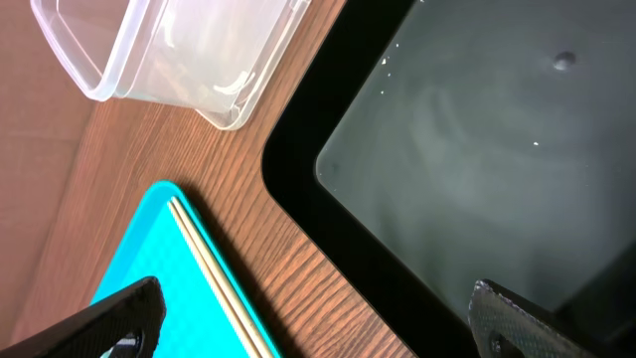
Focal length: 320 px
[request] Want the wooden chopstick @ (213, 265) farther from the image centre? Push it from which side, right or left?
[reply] Right.
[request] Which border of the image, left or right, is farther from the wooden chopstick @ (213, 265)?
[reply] Right.
